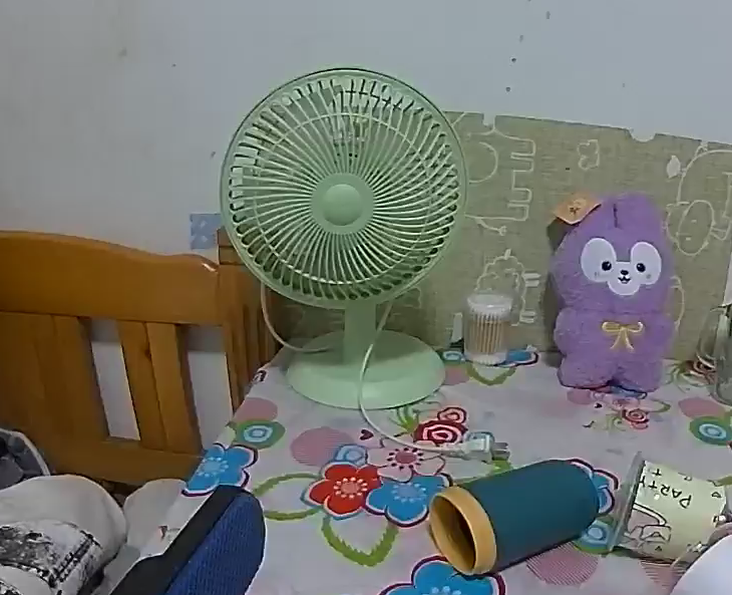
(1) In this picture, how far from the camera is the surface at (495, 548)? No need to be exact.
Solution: 0.36 m.
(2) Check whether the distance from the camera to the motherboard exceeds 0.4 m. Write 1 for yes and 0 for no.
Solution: I don't see the motherboard anywhere in the frame.
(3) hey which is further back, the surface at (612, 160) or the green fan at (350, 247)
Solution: The surface at (612, 160).
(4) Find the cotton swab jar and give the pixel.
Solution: (490, 329)
